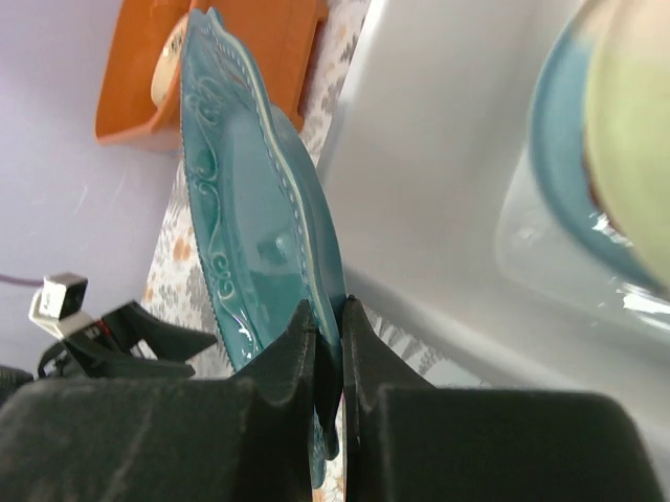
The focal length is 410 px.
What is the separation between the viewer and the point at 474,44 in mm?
228

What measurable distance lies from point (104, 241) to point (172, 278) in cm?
18.5

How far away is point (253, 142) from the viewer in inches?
8.21

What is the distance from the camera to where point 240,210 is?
0.800 feet

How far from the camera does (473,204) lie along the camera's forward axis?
0.883 feet

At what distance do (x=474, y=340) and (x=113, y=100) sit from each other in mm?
743

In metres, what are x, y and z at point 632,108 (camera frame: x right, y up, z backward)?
(0.115, 0.057, -0.157)

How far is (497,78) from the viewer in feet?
0.815

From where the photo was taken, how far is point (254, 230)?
9.29 inches

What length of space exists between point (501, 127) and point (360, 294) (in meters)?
0.164

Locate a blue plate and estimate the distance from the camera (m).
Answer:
[555, 157], 0.234 m

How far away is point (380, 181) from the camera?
217 mm

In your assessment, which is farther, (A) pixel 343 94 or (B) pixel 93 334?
(B) pixel 93 334

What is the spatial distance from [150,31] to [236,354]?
2.192 feet

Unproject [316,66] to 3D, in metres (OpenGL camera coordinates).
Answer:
(-0.024, 0.241, -0.521)

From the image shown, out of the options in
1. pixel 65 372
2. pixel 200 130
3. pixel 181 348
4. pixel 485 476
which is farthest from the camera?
pixel 181 348

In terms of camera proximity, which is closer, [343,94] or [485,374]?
[485,374]

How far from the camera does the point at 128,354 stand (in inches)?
18.20
